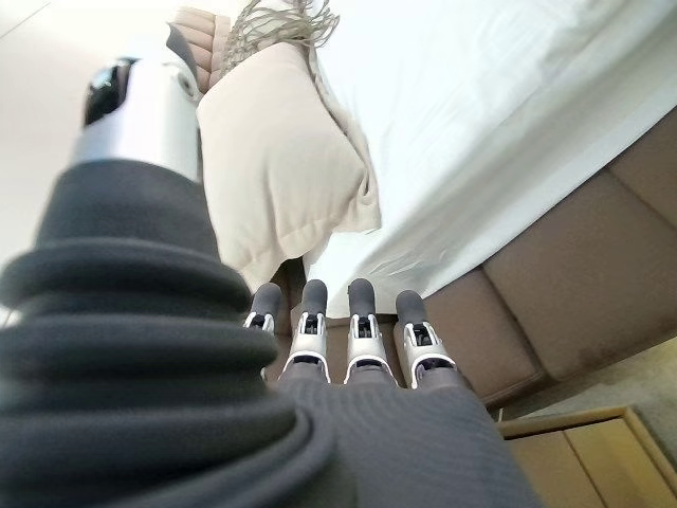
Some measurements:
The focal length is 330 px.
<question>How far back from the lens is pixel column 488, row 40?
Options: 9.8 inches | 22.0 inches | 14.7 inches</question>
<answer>14.7 inches</answer>
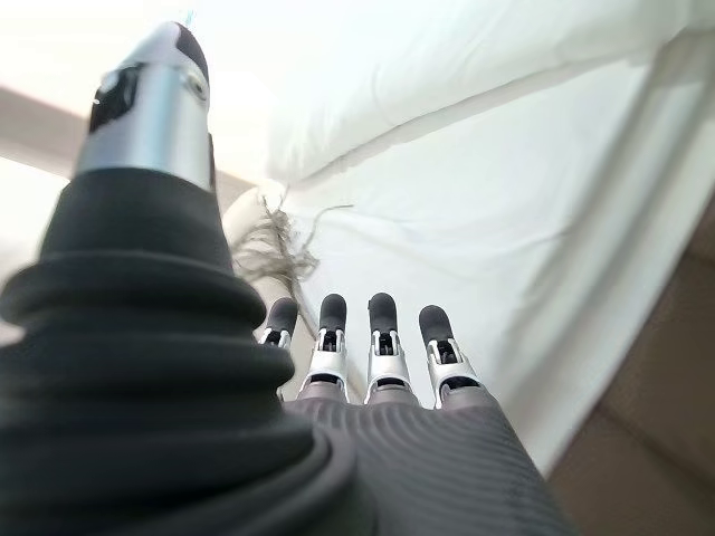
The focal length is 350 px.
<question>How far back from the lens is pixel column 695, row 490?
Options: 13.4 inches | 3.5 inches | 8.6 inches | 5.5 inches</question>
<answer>13.4 inches</answer>
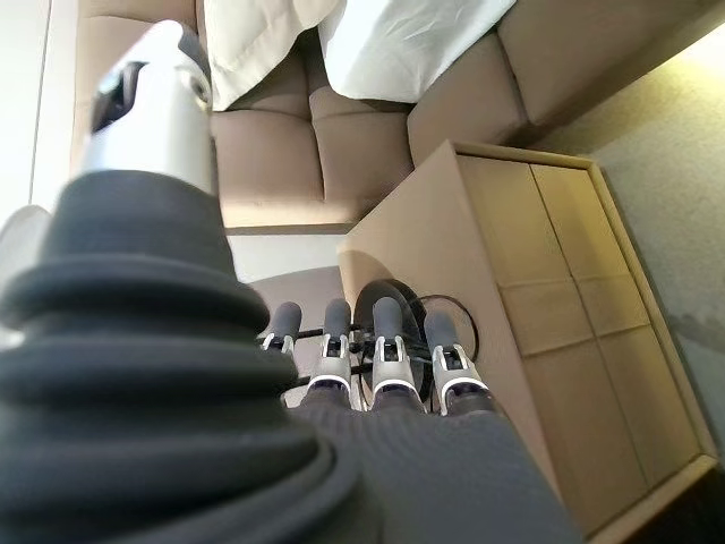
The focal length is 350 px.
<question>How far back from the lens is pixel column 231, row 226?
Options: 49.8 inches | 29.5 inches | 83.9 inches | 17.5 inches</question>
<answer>29.5 inches</answer>
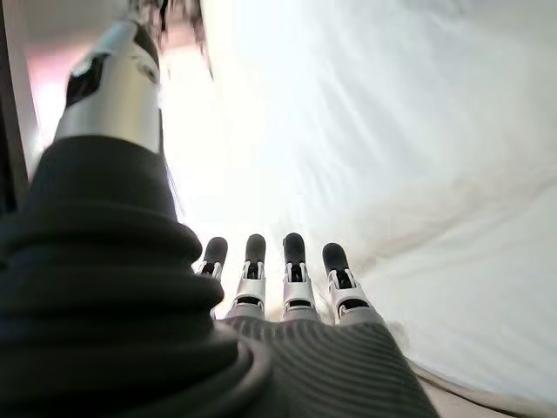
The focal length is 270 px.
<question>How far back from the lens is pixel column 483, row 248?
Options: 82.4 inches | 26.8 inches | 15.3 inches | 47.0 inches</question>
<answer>15.3 inches</answer>
